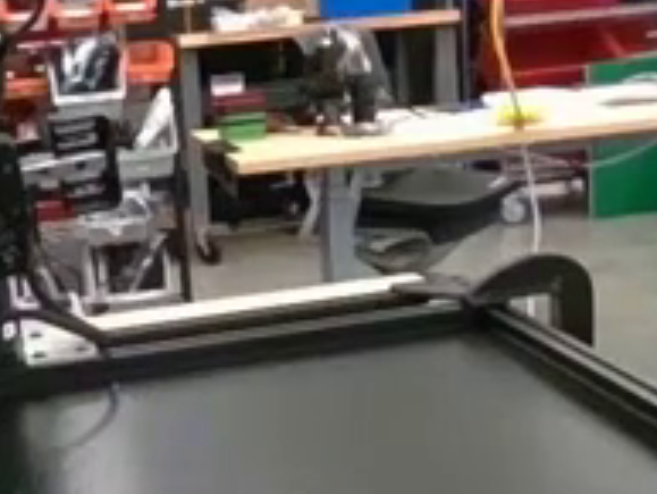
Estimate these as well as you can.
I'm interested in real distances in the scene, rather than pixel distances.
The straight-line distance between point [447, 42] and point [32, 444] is 444.5 centimetres.
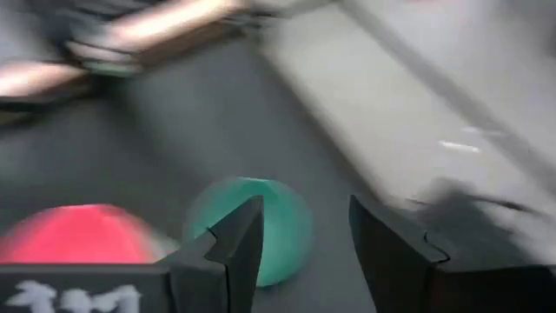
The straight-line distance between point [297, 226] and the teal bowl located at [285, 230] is 2.4 centimetres.
